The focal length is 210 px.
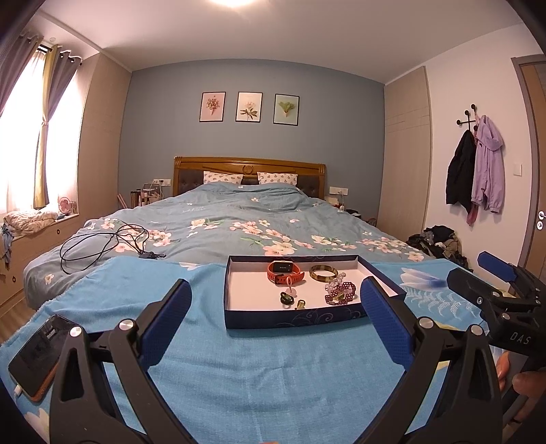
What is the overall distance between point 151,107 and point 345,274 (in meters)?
2.936

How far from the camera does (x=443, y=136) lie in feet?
4.665

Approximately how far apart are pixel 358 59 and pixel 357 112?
29.69 inches

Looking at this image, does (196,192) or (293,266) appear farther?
(196,192)

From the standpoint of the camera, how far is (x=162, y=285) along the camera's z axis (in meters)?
0.323

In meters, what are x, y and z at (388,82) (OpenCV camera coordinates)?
(1.596, -1.937, 2.167)

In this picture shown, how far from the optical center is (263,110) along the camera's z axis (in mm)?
2285

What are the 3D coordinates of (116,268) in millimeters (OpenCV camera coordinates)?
(-335, 101, 341)

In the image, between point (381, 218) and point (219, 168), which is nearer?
point (219, 168)

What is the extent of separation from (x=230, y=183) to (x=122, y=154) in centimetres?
170.2

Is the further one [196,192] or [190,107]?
[190,107]

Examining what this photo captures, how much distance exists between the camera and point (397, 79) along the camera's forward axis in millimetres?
1952

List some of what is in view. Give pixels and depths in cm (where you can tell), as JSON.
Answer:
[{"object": "gold bangle", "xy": [323, 273]}, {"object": "bright blue blanket", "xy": [238, 368], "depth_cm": 18.5}, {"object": "dark purple bead bracelet", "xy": [341, 293]}, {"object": "phone", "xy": [37, 355]}, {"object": "orange watch", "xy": [285, 272]}, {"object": "small dark green ring", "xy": [286, 297]}]

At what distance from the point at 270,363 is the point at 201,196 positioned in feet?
5.658

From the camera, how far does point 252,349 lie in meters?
0.218

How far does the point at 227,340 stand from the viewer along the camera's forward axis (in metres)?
0.229

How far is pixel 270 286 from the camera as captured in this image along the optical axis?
0.376 m

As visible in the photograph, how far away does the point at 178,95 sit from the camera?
2132 mm
